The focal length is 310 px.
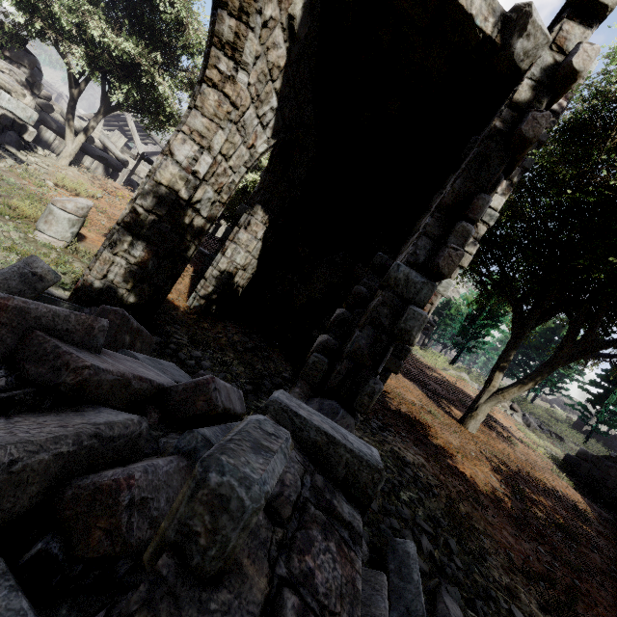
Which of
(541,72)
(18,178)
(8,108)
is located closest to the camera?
(541,72)

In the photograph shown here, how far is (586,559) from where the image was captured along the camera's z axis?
577 cm

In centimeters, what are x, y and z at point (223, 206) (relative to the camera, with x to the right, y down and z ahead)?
(-136, -163, 493)

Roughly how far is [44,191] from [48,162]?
2987 millimetres

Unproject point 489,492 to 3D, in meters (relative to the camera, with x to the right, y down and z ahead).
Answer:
(3.54, 3.60, 6.04)

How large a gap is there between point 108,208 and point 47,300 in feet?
24.8

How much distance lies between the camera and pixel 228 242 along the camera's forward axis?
671 centimetres

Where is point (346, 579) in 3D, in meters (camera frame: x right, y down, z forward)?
(0.15, 1.09, 1.24)

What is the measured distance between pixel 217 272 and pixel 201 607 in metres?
6.24

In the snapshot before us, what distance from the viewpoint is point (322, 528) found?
1339 millimetres

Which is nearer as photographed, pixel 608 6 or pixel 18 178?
pixel 608 6

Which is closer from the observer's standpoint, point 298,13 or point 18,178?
point 298,13

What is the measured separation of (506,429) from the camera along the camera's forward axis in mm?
12438

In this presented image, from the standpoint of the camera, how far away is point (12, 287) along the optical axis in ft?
7.55

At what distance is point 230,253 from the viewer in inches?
259

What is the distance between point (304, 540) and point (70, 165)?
44.5ft

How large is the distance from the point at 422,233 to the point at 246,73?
2.82 meters

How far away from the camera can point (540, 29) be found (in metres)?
3.38

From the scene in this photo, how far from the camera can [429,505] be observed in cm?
451

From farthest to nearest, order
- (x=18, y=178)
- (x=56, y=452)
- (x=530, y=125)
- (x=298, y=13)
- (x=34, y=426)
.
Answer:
(x=18, y=178) > (x=298, y=13) > (x=530, y=125) > (x=34, y=426) > (x=56, y=452)

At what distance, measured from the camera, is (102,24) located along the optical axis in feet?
26.6

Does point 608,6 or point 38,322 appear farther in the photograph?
point 608,6

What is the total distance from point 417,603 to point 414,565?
287 mm
